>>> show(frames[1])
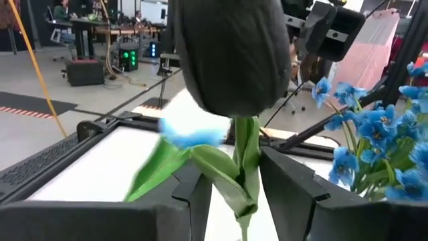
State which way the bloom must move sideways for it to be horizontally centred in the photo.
left
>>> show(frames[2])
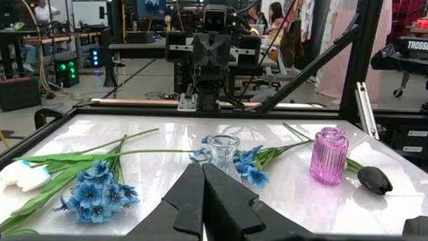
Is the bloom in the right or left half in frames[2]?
left
